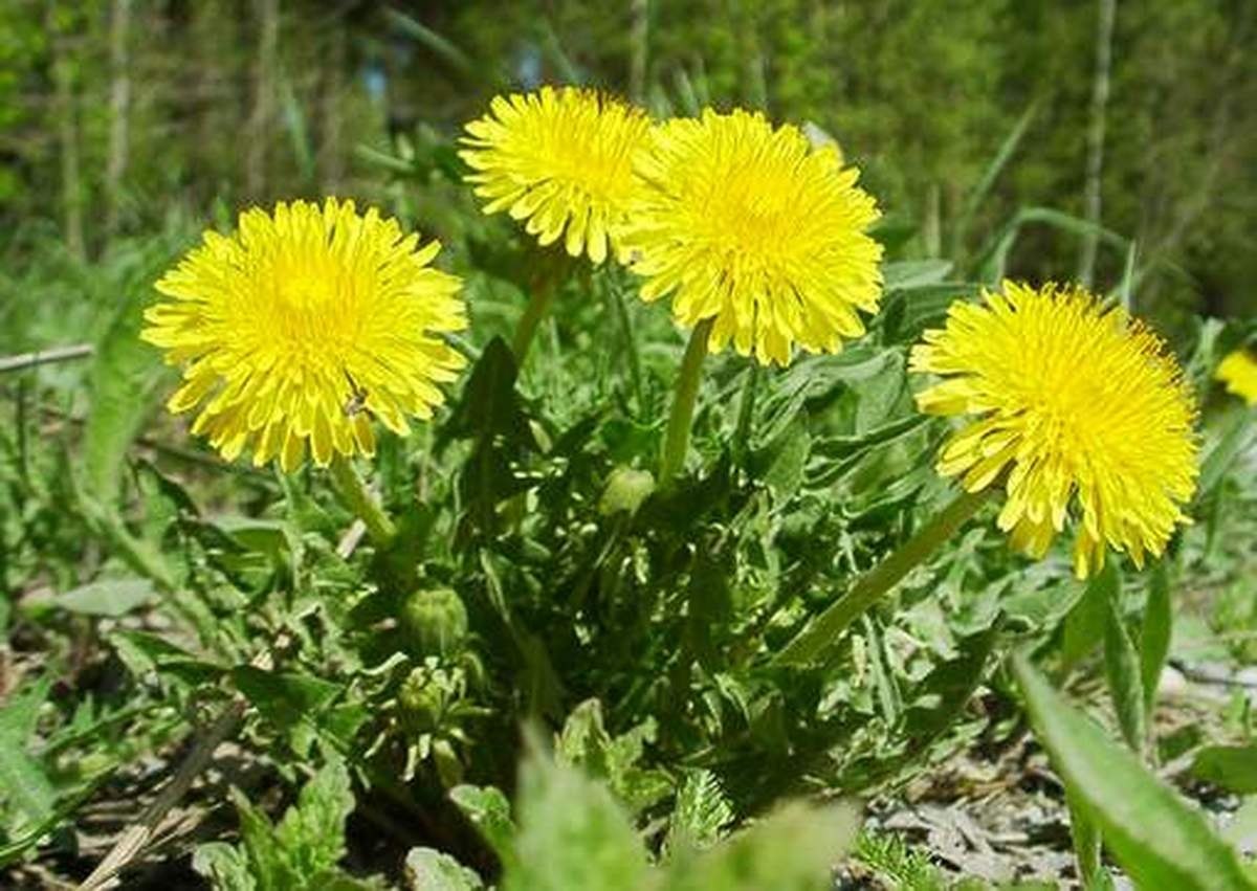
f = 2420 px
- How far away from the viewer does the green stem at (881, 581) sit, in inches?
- 12.6 in.
